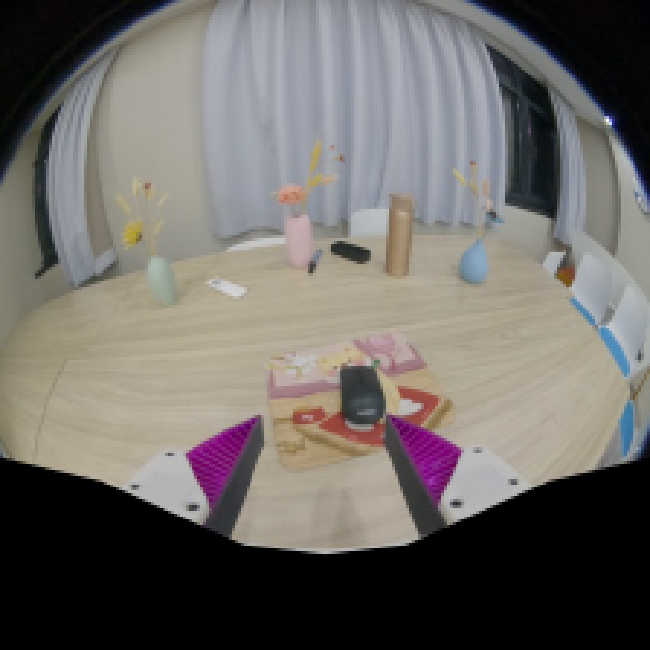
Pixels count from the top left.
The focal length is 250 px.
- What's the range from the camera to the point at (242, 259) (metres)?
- It's roughly 0.761 metres from the lens.
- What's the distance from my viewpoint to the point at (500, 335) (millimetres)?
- It's about 454 millimetres away.
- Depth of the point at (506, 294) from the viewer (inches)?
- Somewhere near 22.8 inches.
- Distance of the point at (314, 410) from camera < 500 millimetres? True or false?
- true
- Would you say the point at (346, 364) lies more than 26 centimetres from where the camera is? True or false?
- true
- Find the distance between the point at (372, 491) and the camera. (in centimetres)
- 25.0 centimetres.
